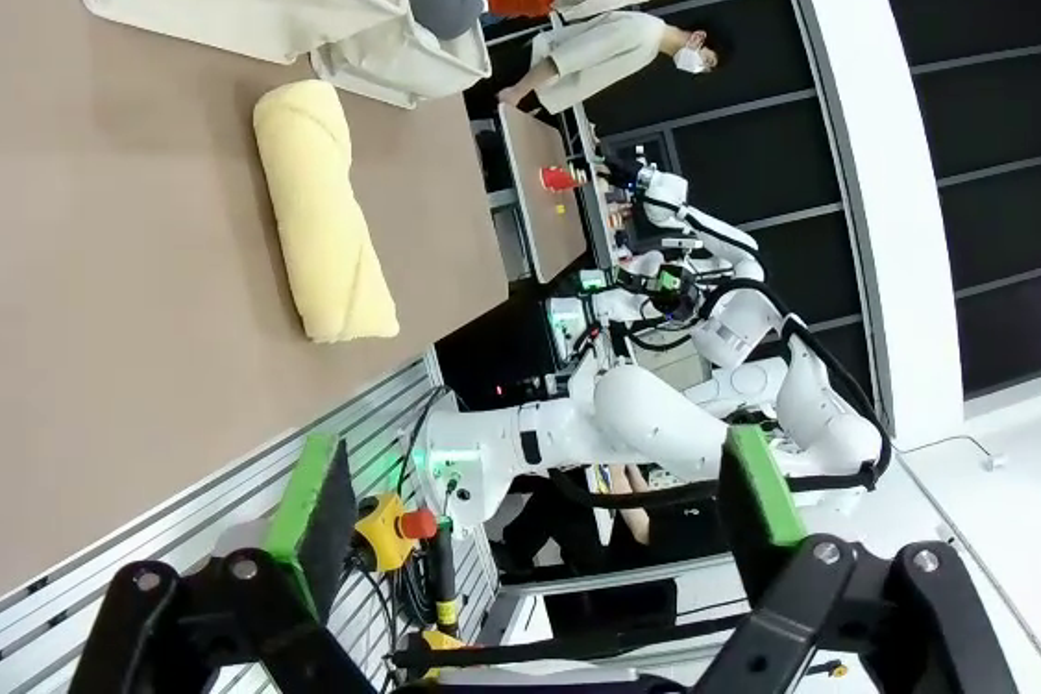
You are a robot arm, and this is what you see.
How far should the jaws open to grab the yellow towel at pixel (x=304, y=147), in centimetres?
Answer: Approx. 6.7 cm.
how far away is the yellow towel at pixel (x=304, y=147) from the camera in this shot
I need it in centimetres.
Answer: Approx. 50.7 cm.
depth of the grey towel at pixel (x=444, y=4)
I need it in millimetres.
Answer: Approx. 757 mm.
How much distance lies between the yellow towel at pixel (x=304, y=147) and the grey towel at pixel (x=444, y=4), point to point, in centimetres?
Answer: Approx. 33.8 cm.
